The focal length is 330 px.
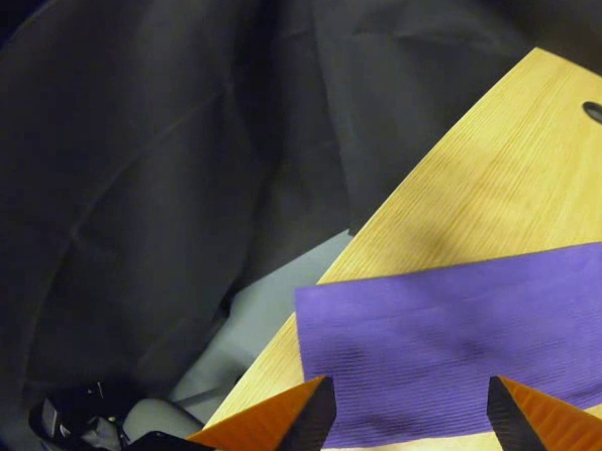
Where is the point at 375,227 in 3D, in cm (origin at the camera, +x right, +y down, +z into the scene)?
(6.2, 0.2, 26.5)

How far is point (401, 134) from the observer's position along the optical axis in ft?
2.432

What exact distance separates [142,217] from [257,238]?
18.11 inches

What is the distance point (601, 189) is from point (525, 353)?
0.758ft

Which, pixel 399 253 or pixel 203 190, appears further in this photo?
pixel 203 190

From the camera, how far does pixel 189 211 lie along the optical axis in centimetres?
67.5

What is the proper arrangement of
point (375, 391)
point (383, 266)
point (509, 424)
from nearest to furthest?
point (509, 424)
point (375, 391)
point (383, 266)

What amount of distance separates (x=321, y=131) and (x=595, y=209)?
27.58 inches

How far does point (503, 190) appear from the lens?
10.15 inches

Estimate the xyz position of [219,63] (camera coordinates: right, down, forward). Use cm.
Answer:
(-17.6, -33.1, 51.6)

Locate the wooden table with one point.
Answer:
[512, 176]

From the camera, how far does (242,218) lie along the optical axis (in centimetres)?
82.9

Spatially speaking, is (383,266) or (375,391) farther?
(383,266)

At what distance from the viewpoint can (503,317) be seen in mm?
189

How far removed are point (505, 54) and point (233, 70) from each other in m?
0.518

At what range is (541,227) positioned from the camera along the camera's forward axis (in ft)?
0.746

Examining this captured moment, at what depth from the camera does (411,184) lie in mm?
281

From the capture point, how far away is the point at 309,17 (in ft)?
1.864
